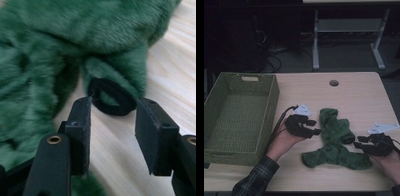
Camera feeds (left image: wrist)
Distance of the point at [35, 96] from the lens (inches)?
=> About 5.0 in
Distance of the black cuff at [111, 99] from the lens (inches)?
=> About 5.3 in
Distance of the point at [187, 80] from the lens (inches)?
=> About 6.4 in
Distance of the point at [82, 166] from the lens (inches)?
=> About 2.8 in
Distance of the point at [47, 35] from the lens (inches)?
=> About 5.0 in
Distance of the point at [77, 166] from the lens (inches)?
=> About 2.8 in
